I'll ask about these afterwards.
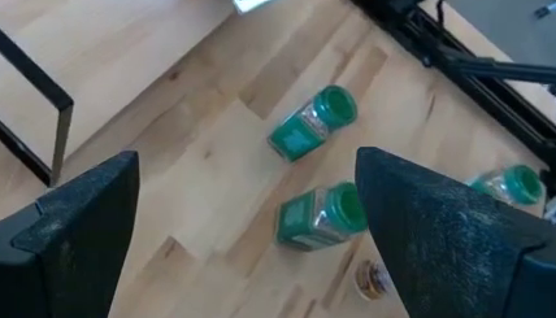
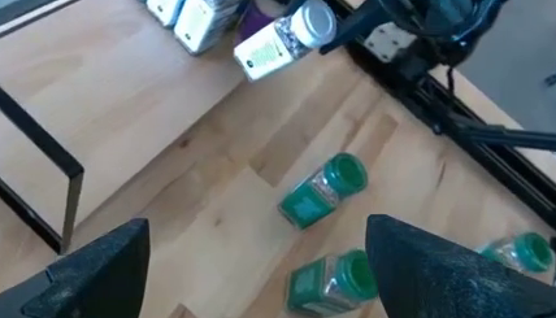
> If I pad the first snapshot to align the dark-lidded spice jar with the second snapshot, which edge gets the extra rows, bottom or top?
top
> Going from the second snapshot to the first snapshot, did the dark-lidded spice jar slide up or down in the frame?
up
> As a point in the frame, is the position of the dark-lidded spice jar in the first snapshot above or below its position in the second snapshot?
above
